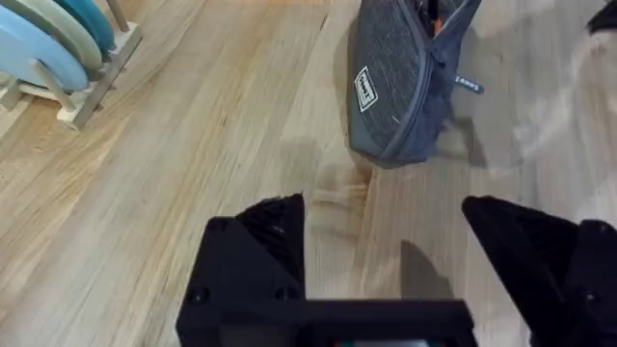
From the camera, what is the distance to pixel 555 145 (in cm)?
35.8

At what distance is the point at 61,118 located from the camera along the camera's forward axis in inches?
11.82

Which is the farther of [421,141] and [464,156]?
[464,156]

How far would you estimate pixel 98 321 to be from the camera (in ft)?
0.810

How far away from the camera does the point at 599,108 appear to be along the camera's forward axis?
1.271 feet

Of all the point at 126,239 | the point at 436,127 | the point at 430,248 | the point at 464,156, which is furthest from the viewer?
the point at 464,156

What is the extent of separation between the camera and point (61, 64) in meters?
0.263

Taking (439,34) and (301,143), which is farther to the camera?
(301,143)

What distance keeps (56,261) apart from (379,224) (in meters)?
0.253

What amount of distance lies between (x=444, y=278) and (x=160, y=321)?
22.0 centimetres

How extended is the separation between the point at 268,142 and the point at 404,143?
0.400 feet

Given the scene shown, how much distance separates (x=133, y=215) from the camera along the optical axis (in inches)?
11.14

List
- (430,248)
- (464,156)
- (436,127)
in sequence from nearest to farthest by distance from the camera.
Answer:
1. (430,248)
2. (436,127)
3. (464,156)

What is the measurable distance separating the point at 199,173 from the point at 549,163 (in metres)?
0.336

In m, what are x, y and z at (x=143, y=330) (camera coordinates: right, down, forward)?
(-0.114, 0.108, 0.247)

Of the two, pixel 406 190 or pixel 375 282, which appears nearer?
pixel 375 282

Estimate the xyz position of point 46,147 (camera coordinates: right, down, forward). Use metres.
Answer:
(-0.224, -0.025, 0.303)

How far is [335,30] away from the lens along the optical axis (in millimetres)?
402

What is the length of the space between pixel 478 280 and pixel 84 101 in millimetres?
369

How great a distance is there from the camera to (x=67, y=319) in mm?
245

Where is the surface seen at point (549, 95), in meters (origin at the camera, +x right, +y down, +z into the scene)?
(0.270, -0.090, 0.389)

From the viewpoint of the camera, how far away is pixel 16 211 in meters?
0.276

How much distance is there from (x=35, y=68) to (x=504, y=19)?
1.637ft
